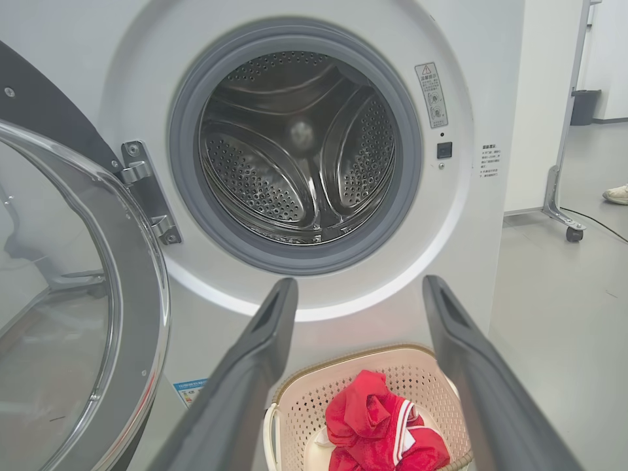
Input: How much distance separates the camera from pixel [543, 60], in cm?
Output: 93 cm
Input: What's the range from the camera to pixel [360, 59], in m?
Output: 0.39 m
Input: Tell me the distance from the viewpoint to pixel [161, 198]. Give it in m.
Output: 0.45 m
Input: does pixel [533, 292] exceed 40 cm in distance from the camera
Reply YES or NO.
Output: YES
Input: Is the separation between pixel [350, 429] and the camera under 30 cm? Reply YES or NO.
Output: NO
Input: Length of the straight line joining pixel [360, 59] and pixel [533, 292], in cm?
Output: 94 cm
